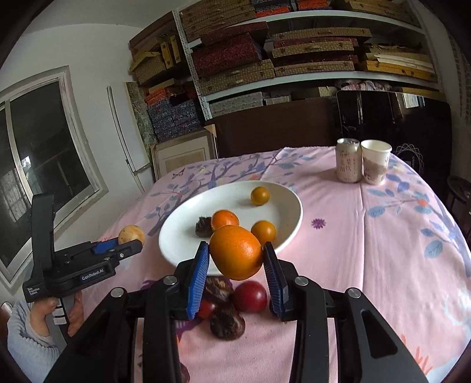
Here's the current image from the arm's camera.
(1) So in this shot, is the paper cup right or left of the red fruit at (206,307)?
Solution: right
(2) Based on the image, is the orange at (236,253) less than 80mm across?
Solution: yes
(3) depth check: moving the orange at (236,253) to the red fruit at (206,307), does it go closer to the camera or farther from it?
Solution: farther
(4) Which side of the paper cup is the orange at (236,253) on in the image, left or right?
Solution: left
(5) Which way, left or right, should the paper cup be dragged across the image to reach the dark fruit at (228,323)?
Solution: left
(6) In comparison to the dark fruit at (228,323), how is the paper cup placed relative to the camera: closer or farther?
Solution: farther
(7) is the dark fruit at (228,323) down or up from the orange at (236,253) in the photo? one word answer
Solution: down
